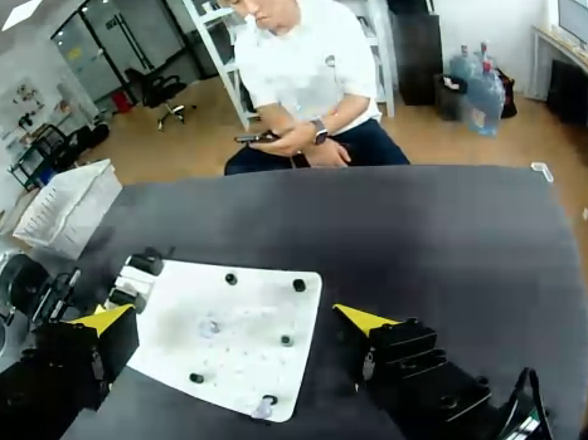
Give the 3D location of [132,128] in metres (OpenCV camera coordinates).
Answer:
(-2.175, -1.291, 3.044)

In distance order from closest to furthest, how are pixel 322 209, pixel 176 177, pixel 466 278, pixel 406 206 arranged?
1. pixel 466 278
2. pixel 406 206
3. pixel 322 209
4. pixel 176 177

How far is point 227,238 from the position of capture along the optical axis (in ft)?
1.164

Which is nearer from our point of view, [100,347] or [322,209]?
[100,347]

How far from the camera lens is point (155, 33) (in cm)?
287.3

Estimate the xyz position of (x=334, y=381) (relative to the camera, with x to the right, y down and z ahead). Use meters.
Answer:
(0.043, 0.146, 0.211)

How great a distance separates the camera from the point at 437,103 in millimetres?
1614

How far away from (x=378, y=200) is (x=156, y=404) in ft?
1.188

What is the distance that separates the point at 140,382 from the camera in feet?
0.759

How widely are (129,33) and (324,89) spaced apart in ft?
13.404

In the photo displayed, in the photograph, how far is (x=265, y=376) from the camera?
221mm

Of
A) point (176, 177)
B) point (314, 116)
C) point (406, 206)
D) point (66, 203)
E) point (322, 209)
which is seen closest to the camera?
point (406, 206)

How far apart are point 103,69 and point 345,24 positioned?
4720 millimetres

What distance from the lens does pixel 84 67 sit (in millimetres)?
3062

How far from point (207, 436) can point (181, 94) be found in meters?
4.068

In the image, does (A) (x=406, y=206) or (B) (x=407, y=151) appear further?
(B) (x=407, y=151)

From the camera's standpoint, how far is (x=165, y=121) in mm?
2796

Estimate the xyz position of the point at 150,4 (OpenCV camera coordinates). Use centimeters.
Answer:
(-185.9, -316.9, 247.0)

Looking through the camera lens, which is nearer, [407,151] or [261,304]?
[261,304]

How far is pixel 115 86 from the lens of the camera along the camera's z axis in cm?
350.6

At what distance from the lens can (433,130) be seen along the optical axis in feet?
5.198

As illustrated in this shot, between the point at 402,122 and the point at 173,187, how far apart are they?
5.644ft

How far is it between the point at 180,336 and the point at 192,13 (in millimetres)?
1921
